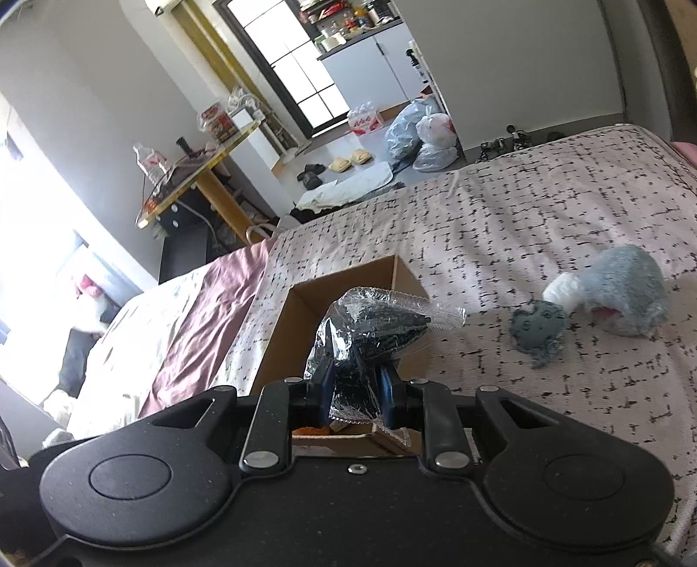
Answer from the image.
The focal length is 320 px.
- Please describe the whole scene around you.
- I'm over a bed with a pale, dark-marked cover, where an open cardboard box and some fuzzy grey objects are lying. Beyond the bed there's a cluttered wooden table, slippers and plastic bags on the floor. Further back there's a counter with pale cabinets beside a bright window or glass door with a dark frame.
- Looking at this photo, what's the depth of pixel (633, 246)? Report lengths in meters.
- 0.214 metres.
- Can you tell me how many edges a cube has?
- Twelve edges
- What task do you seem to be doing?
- I seem to be moving a plastic-wrapped item into or out of the cardboard box.
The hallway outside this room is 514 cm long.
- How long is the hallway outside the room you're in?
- The hallway is 514 cm long.
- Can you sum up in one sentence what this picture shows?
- My black gripper is holding a dark item in clear plastic wrapping near an open cardboard box on a bed with a patterned cover.
